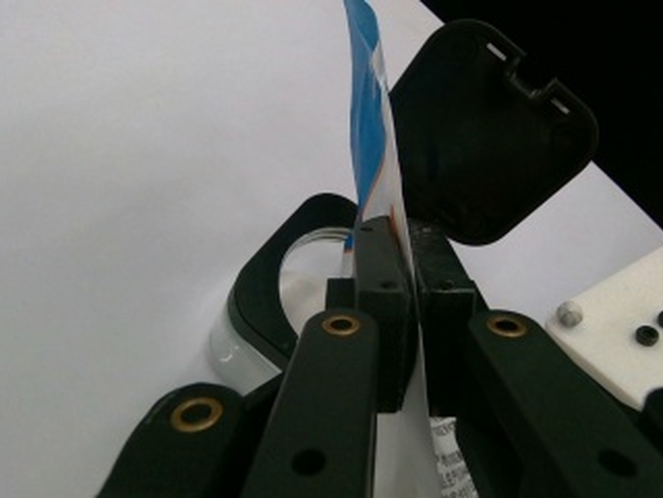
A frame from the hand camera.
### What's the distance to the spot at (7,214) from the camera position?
221 mm

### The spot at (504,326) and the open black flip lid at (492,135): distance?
111 mm

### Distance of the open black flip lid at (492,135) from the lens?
166 mm

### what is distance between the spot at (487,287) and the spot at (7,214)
286 mm

